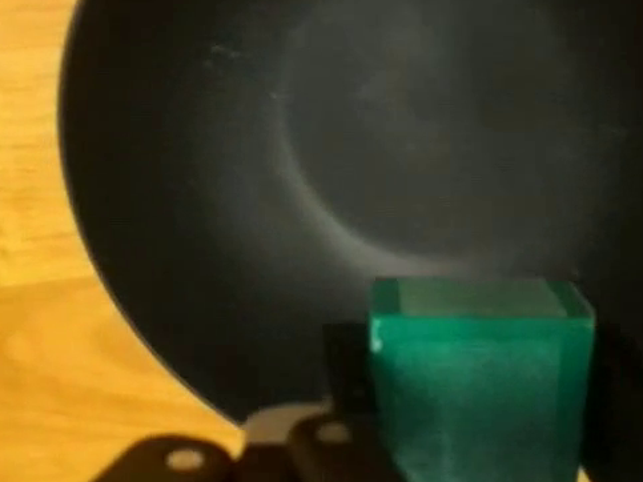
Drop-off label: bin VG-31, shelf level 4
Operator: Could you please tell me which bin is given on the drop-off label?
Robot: Bin VG-31
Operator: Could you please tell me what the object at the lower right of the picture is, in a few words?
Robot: A green block or box
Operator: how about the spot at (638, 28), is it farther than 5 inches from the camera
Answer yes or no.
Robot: Yes
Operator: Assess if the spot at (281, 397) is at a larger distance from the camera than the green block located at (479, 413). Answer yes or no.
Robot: Yes
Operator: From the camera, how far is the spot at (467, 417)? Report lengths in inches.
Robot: 5.9
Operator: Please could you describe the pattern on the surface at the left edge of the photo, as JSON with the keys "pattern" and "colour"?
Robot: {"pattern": "wood grain", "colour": "yellowish orange"}
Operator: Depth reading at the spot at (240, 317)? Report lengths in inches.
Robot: 11.9
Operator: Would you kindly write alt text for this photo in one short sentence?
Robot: A gripper holds a green block over a dark round bowl on a wooden surface.
